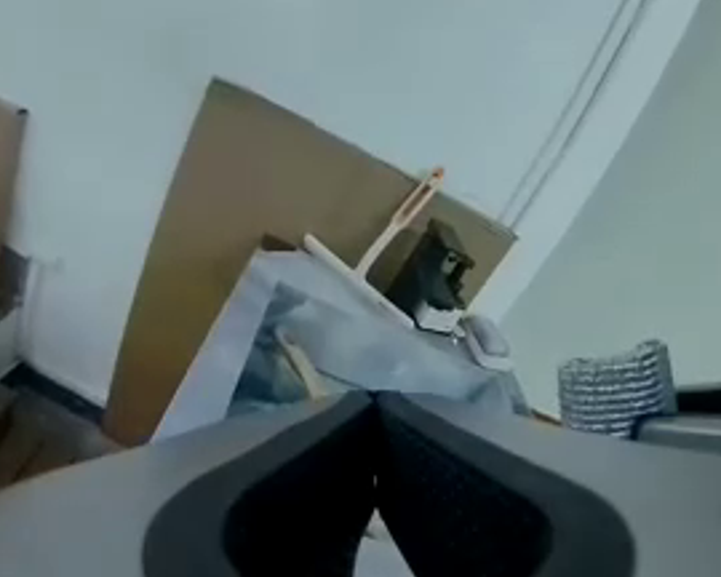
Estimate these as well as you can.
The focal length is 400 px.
| sensor-to-point x=562, y=324 distance | 87.1 centimetres. |
| sensor-to-scrubber at x=623, y=391 distance | 19.5 centimetres. |
| sensor-to-point x=503, y=426 distance | 9.2 centimetres. |
| sensor-to-point x=353, y=81 distance | 60.6 centimetres. |
